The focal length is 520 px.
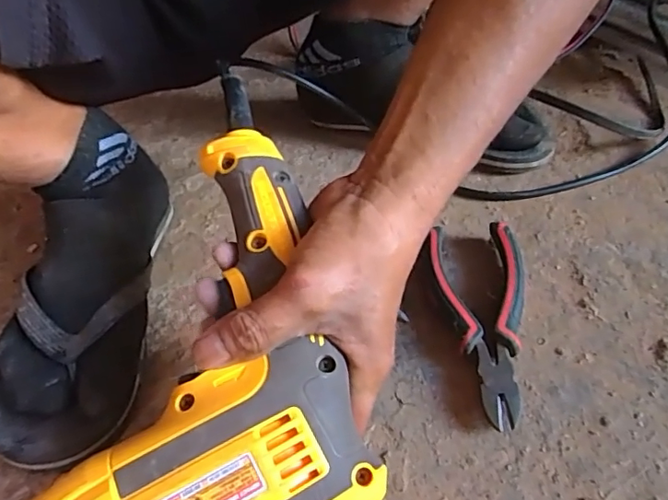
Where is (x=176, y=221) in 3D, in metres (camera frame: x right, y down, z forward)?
(-0.133, -0.023, 0.465)

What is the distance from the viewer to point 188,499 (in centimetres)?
19.9

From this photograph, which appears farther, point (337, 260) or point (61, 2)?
point (61, 2)

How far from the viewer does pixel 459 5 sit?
0.862ft

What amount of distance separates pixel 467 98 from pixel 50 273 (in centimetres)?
28.4

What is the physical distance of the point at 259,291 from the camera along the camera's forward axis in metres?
0.252

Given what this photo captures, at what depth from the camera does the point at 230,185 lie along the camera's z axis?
27.8cm

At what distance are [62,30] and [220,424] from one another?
199 millimetres

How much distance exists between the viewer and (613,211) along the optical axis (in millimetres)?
385

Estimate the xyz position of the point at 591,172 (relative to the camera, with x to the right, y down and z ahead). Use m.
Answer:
(0.221, -0.066, 0.428)

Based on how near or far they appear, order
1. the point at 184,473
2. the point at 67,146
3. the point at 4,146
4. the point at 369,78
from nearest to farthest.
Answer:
the point at 184,473, the point at 4,146, the point at 67,146, the point at 369,78

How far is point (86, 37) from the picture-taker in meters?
0.274

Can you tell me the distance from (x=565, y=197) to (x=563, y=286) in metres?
0.097

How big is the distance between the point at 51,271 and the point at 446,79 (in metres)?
0.276

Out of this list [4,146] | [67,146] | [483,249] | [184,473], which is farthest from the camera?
[483,249]

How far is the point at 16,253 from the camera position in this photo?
1.542ft

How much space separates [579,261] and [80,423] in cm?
33.9

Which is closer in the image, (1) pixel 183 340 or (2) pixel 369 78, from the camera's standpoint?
(1) pixel 183 340

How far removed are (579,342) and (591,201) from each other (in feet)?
0.455

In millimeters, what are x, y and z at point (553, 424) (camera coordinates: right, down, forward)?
(126, 100, 277)

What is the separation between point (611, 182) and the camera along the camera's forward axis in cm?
41.0

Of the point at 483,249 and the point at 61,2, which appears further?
the point at 483,249

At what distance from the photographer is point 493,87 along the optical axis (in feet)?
0.812
